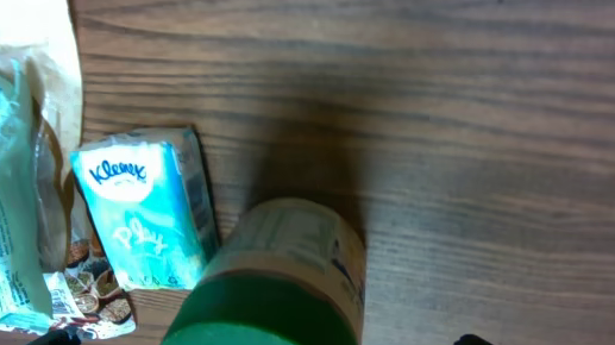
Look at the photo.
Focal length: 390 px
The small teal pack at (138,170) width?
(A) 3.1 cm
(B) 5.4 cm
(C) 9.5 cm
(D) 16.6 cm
(B)
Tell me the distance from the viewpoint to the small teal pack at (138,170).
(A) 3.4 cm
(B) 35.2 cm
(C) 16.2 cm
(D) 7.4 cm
(C)
